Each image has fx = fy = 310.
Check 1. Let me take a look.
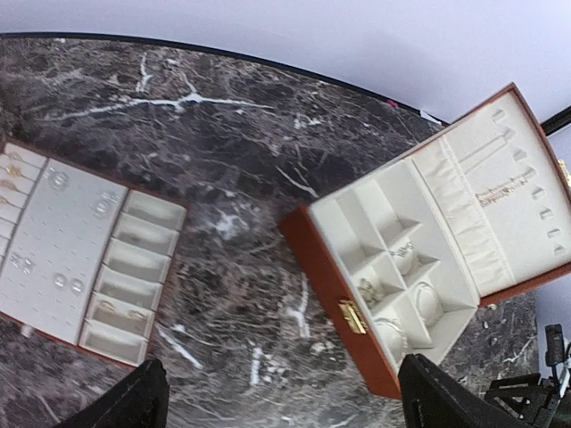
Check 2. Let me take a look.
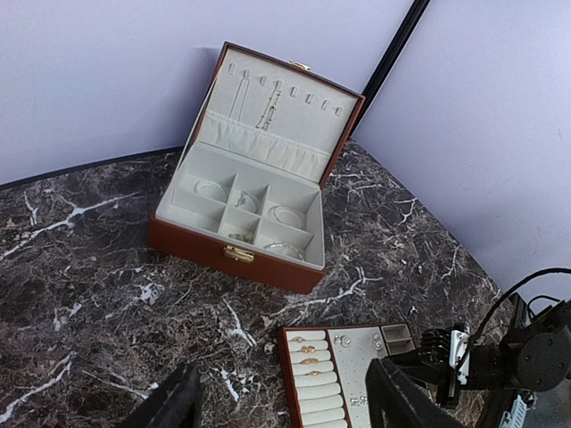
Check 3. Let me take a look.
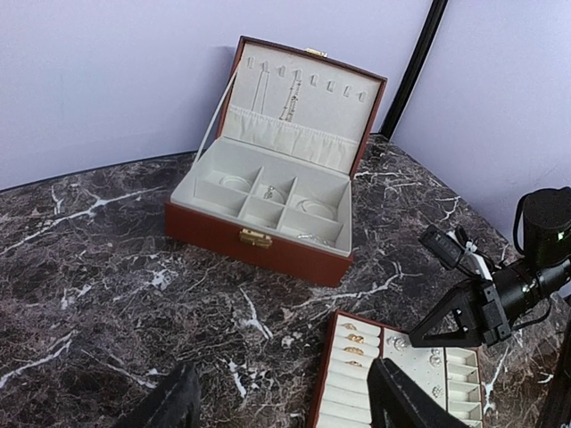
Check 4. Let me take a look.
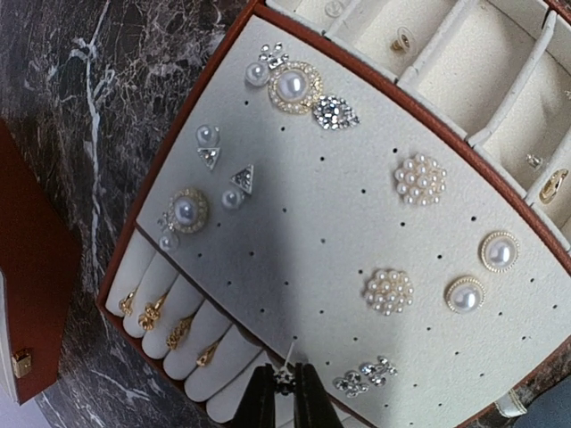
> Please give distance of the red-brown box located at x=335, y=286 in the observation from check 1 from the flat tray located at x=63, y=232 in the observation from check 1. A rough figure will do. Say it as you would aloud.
twenty-five centimetres
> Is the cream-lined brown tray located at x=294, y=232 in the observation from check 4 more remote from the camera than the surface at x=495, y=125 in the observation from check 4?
yes
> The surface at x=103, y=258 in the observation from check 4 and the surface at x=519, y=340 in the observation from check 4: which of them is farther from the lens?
the surface at x=103, y=258 in the observation from check 4
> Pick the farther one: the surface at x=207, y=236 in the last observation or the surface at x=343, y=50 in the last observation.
the surface at x=207, y=236 in the last observation
